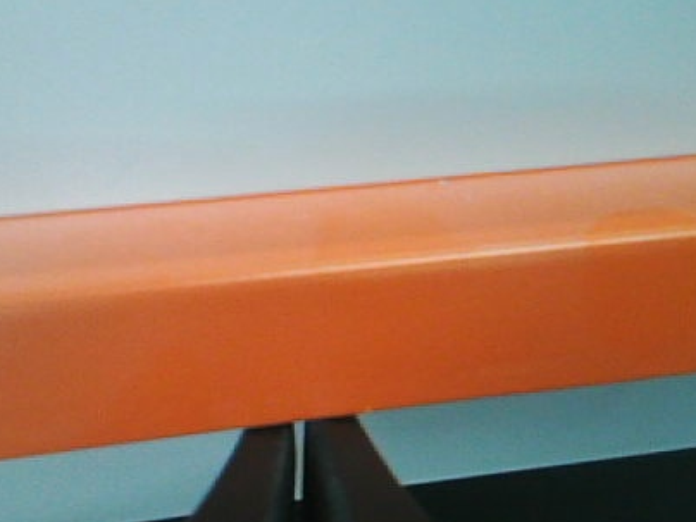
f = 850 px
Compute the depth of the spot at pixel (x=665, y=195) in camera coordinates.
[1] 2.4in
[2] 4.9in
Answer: 2
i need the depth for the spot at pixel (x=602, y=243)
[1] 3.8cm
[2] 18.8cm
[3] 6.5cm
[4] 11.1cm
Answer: 4
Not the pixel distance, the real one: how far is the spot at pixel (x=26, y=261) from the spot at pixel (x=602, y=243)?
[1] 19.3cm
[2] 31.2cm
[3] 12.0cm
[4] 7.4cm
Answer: 4
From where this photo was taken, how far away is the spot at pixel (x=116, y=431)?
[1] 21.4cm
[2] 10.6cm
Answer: 2
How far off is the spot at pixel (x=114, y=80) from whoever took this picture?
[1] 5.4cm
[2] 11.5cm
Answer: 2
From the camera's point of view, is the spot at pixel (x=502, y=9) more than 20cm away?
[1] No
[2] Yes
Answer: 1
